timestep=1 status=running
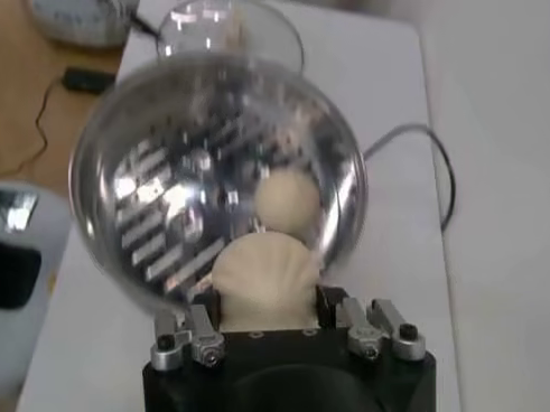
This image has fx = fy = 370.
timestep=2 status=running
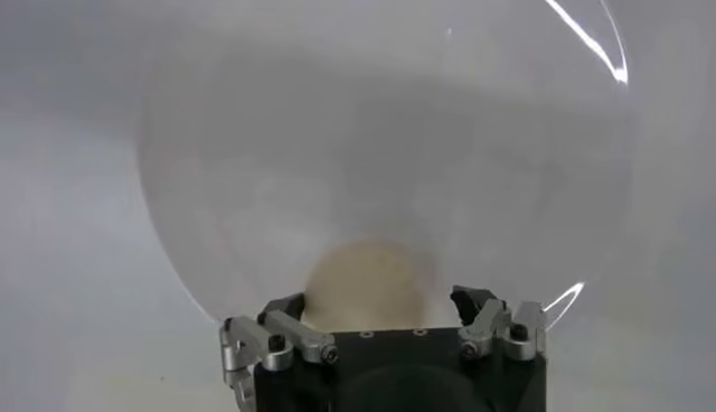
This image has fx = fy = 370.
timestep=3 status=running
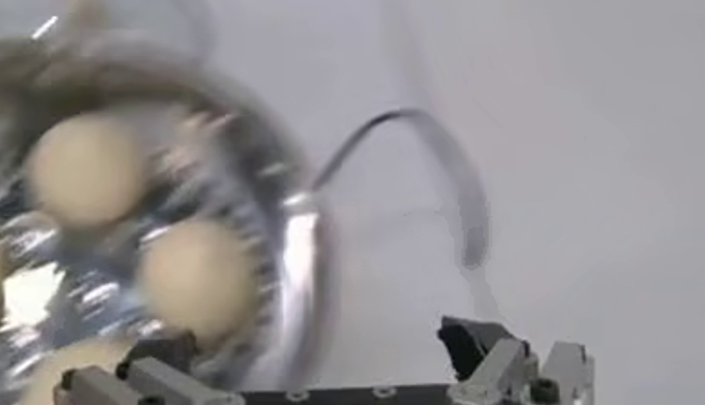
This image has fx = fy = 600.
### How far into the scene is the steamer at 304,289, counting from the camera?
33.9 cm

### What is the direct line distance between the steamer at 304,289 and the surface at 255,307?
4.4 cm

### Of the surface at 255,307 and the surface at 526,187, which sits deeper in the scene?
the surface at 526,187

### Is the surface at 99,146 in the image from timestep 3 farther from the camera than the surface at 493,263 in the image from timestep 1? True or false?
false

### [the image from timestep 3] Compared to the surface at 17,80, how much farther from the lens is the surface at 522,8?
19.1 cm

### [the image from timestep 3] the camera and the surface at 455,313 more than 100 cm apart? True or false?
false

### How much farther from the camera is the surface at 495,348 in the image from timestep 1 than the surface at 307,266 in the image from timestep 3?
15.1 cm

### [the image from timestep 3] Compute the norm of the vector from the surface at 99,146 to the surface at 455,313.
39.5 cm

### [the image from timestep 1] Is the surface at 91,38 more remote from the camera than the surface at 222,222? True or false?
true

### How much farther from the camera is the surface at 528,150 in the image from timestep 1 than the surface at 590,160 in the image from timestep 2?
24.5 cm

